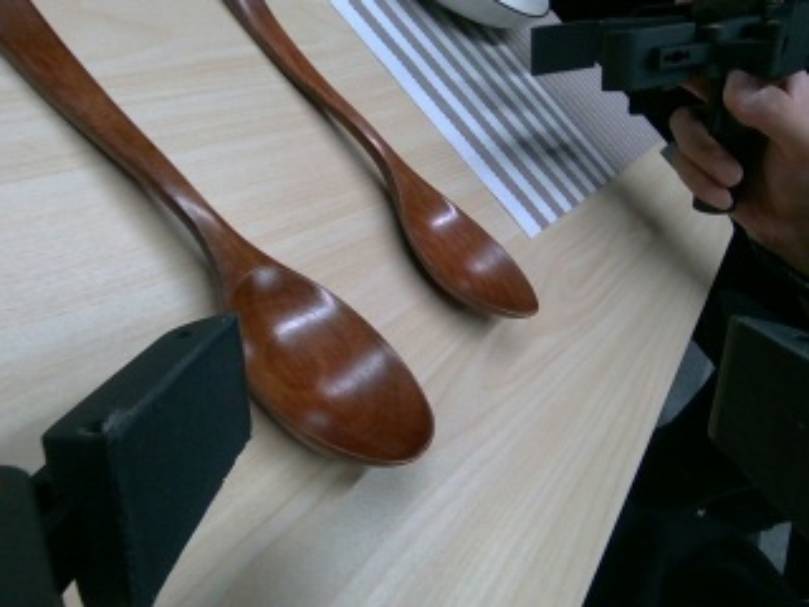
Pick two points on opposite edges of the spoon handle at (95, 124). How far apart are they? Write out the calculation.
Real span ≈ 1.2 cm
Opposite edges: (84, 135), (116, 106)
Span in pixels = √((116 − 84)² + (135 − 106)²) = 43 px
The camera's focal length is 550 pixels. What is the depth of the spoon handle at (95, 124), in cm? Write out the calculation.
Distance = focal length × real span / span in pixels = 550 × 1.2 / 43 = 15.3 cm
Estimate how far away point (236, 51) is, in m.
0.210
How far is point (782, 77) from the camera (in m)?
0.251
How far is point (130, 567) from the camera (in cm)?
5.9
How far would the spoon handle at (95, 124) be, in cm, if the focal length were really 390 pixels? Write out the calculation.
Distance = focal length × real span / span in pixels = 390 × 1.2 / 43 = 10.9 cm
